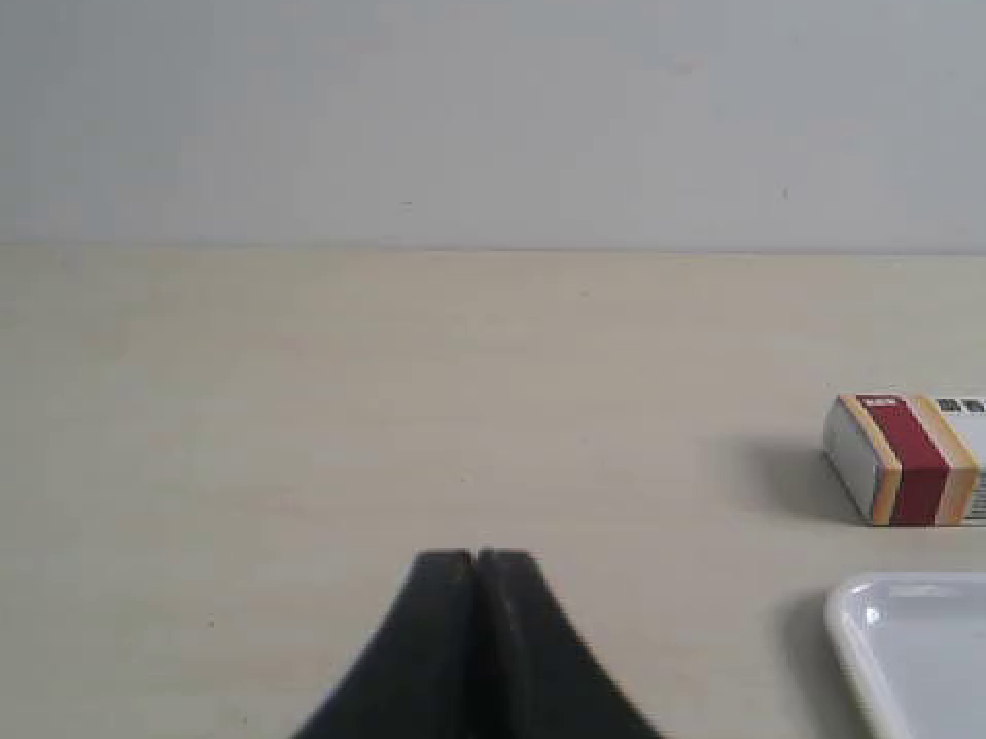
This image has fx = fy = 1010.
Input: how far left-right is the tray @ x=869, y=637 relative to the hand
[a] 0.145 meters right
[b] 0.145 meters left
Output: [a]
Input: Point the gripper at the tray @ x=869, y=637: going by the camera picture, up or down?
[a] up
[b] down
Output: [b]
Input: side-to-side offset of the medicine box @ x=982, y=460 from fingertips
[a] 0.213 meters left
[b] 0.213 meters right
Output: [b]
Input: What is the projected distance from the fingertips to the tray @ x=869, y=637 along the approach direction?
[a] 0.443 meters
[b] 0.901 meters
[c] 0.107 meters
[d] 0.218 meters
Output: [d]
Input: how much further forward from fingertips to the medicine box @ x=982, y=460
[a] 0.580 meters
[b] 1.174 meters
[c] 0.286 meters
Output: [c]
